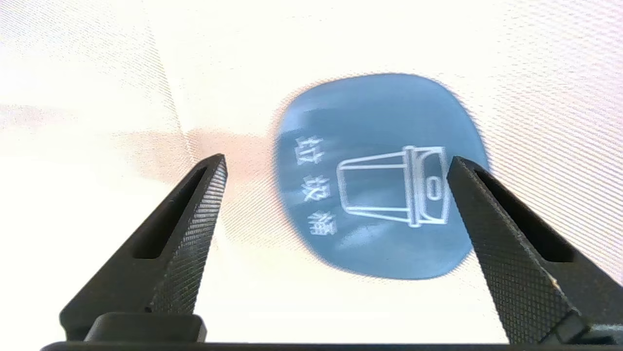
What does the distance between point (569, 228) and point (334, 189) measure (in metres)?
0.103

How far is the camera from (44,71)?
220 millimetres

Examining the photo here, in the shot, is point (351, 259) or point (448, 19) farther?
point (351, 259)

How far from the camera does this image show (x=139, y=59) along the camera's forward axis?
18.0 cm

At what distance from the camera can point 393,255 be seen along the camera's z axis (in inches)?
6.84

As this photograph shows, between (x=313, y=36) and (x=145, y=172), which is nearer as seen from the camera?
(x=313, y=36)

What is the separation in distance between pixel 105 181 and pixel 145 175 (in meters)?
0.050

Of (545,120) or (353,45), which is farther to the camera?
(353,45)

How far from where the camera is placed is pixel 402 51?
0.425ft

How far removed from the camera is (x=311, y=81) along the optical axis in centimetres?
15.5

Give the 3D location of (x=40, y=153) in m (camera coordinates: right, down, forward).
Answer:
(-0.226, -0.021, 0.267)

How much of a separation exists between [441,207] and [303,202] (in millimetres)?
76

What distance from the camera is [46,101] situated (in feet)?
0.761

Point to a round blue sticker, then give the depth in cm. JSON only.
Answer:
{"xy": [379, 176], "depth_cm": 15.8}

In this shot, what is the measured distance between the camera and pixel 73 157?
24.8 centimetres

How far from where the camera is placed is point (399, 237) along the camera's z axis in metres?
0.168

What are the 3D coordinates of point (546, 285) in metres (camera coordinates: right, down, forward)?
(0.055, 0.025, 0.075)

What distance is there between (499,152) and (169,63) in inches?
6.66
